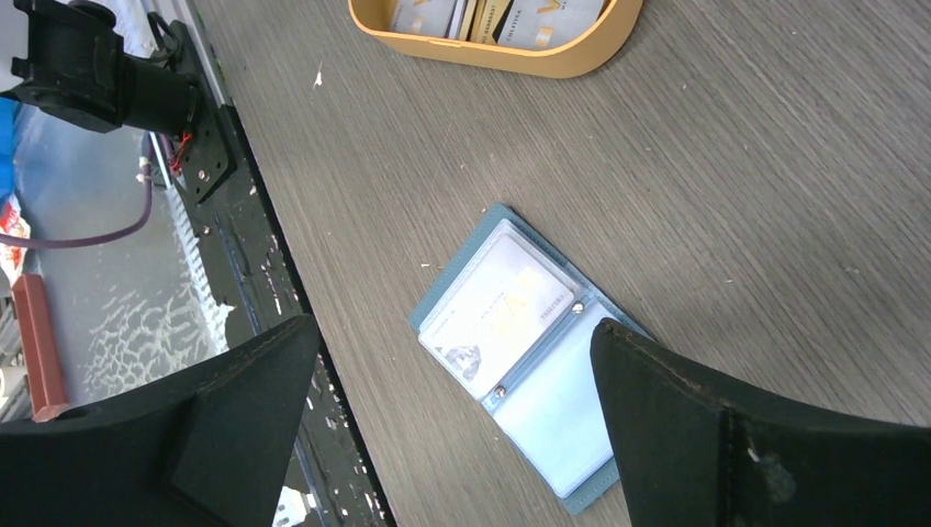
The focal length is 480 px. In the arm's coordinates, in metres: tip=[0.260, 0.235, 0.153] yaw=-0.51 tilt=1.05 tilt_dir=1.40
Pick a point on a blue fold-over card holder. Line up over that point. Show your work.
Blue fold-over card holder: at (508, 313)
Spot straight below the gripper: (573, 319)
Gap right in the picture ≈ -0.036 m
Gap up in the picture ≈ 0.004 m
Picture right, in the arm's axes = (cos(yaw), sin(yaw)) = (cos(-0.51), sin(-0.51)) = (0.873, -0.488)
Picture up, in the arm's axes = (-sin(yaw), cos(yaw)) = (0.488, 0.873)
Move = gap right × picture right + gap up × picture up = -0.036 × (0.873, -0.488) + 0.004 × (0.488, 0.873) = (-0.029, 0.021) m
Target = tip + move = (0.260, 0.235) + (-0.029, 0.021) = (0.231, 0.256) m
Distance to move = √((-0.029)² + 0.021²) = 0.036 m
Lined up before moving (within 0.02 m)? 0.036 ≥ 0.02, so no
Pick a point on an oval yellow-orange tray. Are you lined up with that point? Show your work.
Oval yellow-orange tray: at (567, 60)
Spot straight below the gripper: (573, 319)
Gap right in the picture ≈ 0.008 m
Gap up in the picture ≈ 0.136 m
Picture right, in the arm's axes = (cos(yaw), sin(yaw)) = (cos(-0.51), sin(-0.51)) = (0.873, -0.488)
Picture up, in the arm's axes = (-sin(yaw), cos(yaw)) = (0.488, 0.873)
Move = gap right × picture right + gap up × picture up = 0.008 × (0.873, -0.488) + 0.136 × (0.488, 0.873) = (0.073, 0.115) m
Target = tip + move = (0.260, 0.235) + (0.073, 0.115) = (0.333, 0.350) m
Distance to move = √(0.073² + 0.115²) = 0.136 m
Lined up (within 0.02 m)? 0.136 ≥ 0.02, so no
